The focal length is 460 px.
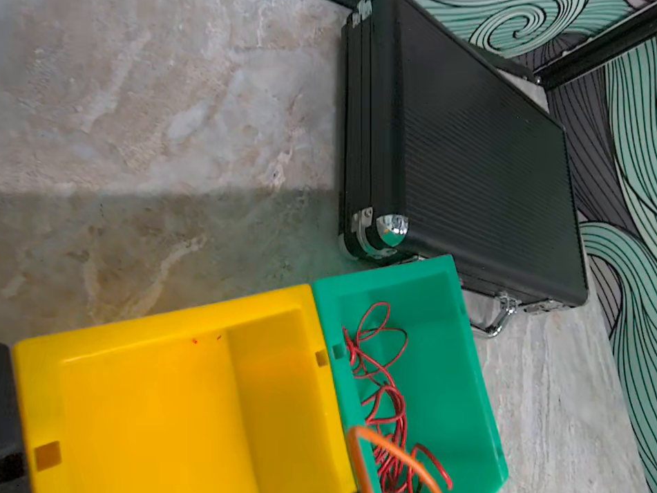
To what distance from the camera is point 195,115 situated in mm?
306

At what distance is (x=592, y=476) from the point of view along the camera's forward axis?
0.512 metres

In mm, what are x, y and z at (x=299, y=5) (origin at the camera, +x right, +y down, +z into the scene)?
(-22, -187, 389)

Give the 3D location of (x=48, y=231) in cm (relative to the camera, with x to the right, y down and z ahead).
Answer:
(-13.5, -0.7, 24.1)

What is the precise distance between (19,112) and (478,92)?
339mm

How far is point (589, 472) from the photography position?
51.2cm

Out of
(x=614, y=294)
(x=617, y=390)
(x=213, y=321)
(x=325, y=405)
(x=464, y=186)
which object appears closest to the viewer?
(x=213, y=321)

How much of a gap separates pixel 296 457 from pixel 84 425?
0.100 metres

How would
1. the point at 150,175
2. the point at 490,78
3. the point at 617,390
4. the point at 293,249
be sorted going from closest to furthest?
the point at 150,175, the point at 293,249, the point at 490,78, the point at 617,390

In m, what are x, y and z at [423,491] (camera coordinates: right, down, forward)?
(0.070, 0.165, 0.331)

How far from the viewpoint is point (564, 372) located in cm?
52.7

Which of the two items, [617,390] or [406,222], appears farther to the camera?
[617,390]

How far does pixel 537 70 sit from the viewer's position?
72.4 cm

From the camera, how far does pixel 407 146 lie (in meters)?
0.328

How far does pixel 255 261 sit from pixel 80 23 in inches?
6.29

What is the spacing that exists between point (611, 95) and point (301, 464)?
69.2 centimetres

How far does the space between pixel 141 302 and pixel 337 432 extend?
12.3 centimetres

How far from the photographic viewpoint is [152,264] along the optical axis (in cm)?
26.8

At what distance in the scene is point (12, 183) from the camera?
237mm

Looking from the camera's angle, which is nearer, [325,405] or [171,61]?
[325,405]

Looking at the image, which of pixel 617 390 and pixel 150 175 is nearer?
pixel 150 175

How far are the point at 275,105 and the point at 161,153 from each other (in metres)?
0.098

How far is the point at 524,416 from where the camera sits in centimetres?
45.4
